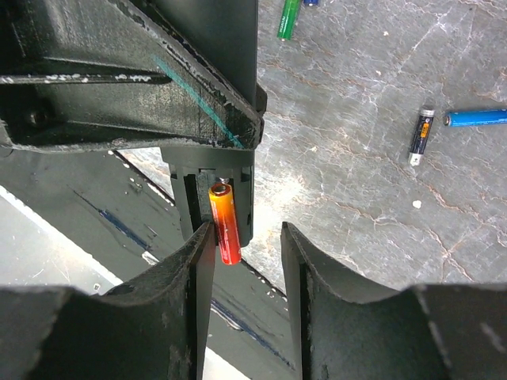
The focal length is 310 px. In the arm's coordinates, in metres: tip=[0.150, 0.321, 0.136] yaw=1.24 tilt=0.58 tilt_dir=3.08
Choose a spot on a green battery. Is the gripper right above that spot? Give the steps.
Green battery: pixel (288, 19)
Where the gripper would land: (248, 226)
Gap right in the picture ≈ 0.012 m
Gap up in the picture ≈ 0.110 m
Picture right, in the arm's axes = (cos(yaw), sin(yaw)) = (cos(1.24), sin(1.24)) = (0.325, 0.946)
Picture up, in the arm's axes = (-sin(yaw), cos(yaw)) = (-0.946, 0.325)
Move = gap right · picture right + gap up · picture up = 0.012 · (0.325, 0.946) + 0.110 · (-0.946, 0.325) = (-0.100, 0.047) m
Target = tip + move = (0.150, 0.321) + (-0.100, 0.047) = (0.050, 0.368) m
Distance to move = √((-0.100)² + 0.047²) = 0.110 m
Lined up (within 0.02 m)? 0.110 ≥ 0.02, so no
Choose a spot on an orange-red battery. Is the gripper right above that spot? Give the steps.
Orange-red battery: pixel (224, 223)
Where the gripper would land: (248, 226)
Gap right in the picture ≈ -0.009 m
Gap up in the picture ≈ 0.005 m
Picture right, in the arm's axes = (cos(yaw), sin(yaw)) = (cos(1.24), sin(1.24)) = (0.325, 0.946)
Picture up, in the arm's axes = (-sin(yaw), cos(yaw)) = (-0.946, 0.325)
Move = gap right · picture right + gap up · picture up = -0.009 · (0.325, 0.946) + 0.005 · (-0.946, 0.325) = (-0.008, -0.007) m
Target = tip + move = (0.150, 0.321) + (-0.008, -0.007) = (0.142, 0.314) m
Distance to move = √((-0.008)² + (-0.007)²) = 0.011 m
Lined up (within 0.02 m)? 0.011 < 0.02, so yes
